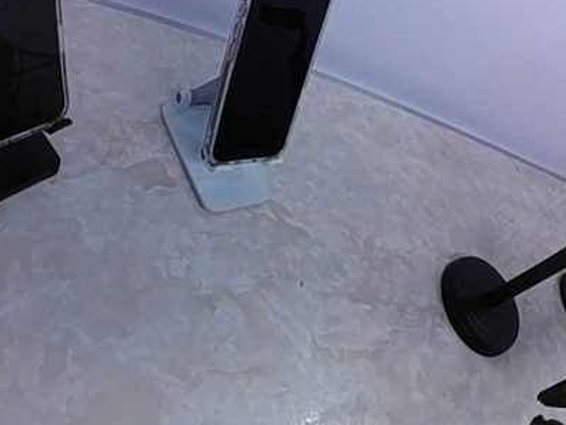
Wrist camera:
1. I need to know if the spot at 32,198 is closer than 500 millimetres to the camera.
Yes
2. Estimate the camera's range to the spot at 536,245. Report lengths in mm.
650 millimetres
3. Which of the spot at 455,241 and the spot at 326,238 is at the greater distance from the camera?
The spot at 455,241
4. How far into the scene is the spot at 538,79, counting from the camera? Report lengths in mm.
652 millimetres
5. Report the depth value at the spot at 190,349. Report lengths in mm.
326 millimetres
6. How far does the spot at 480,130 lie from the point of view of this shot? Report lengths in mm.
739 millimetres
